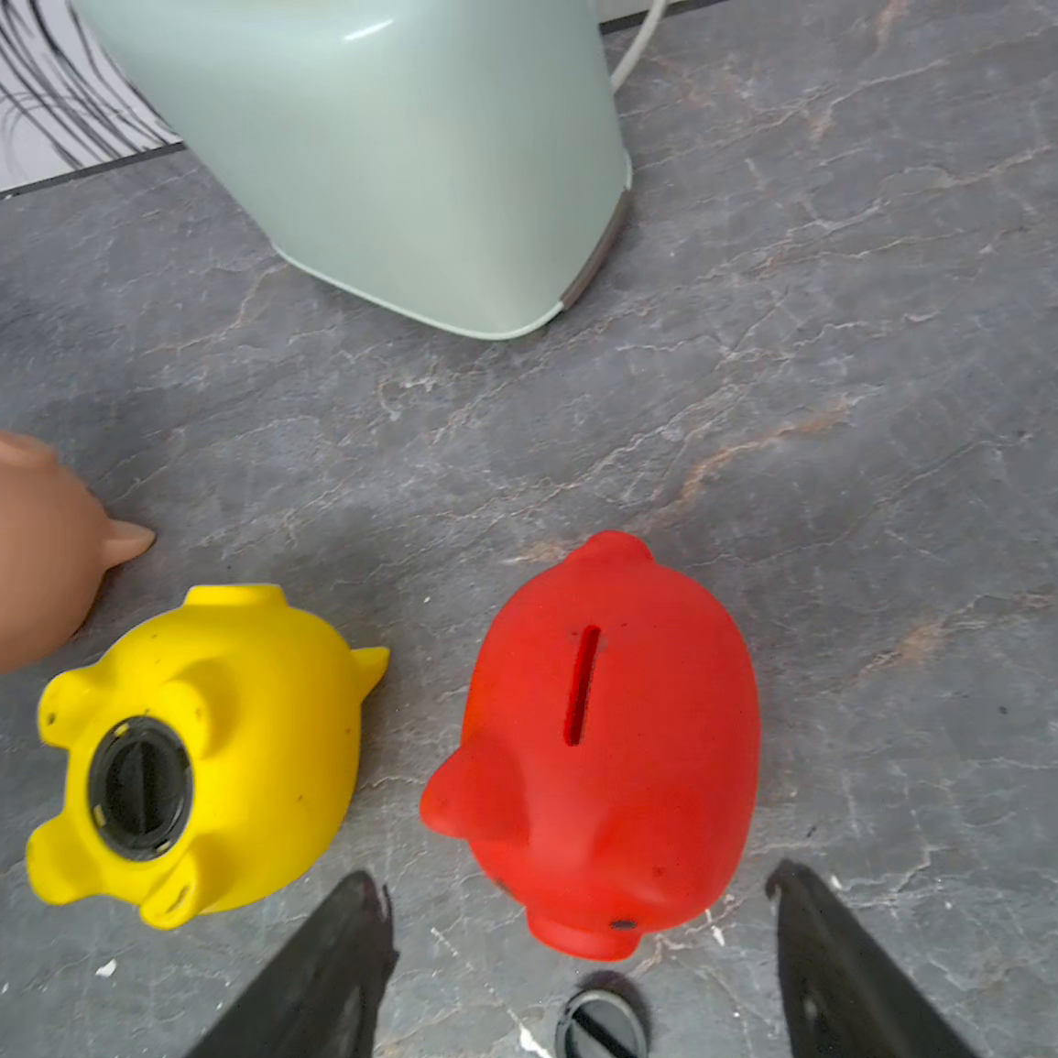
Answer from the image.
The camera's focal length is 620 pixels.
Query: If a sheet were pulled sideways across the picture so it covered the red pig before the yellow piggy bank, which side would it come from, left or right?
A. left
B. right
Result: B. right
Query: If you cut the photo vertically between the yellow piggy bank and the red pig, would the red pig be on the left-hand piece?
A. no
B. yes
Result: A. no
